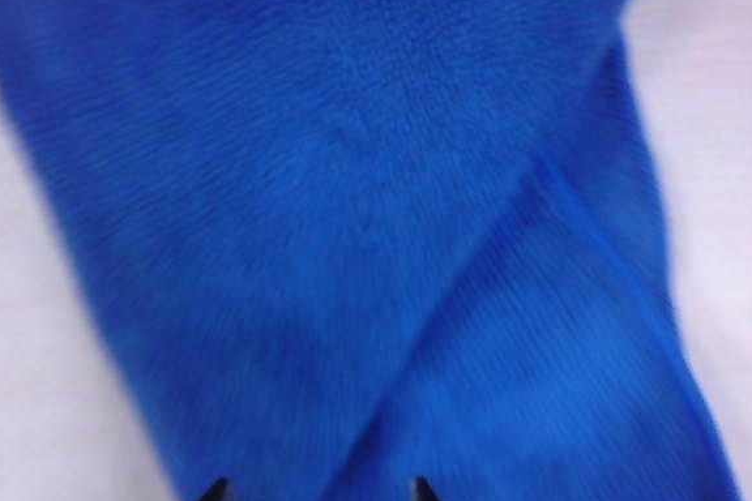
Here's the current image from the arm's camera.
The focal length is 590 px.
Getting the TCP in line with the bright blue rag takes 0 millimeters right and 22 millimeters up.
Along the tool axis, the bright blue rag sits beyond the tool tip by 71 millimeters.
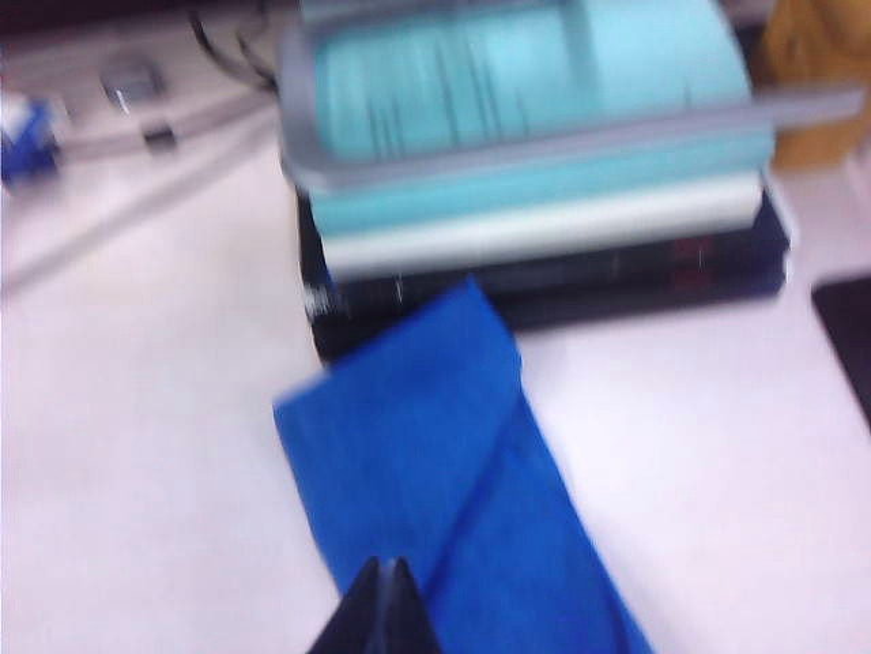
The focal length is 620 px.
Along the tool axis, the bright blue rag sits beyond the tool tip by 199 millimeters.
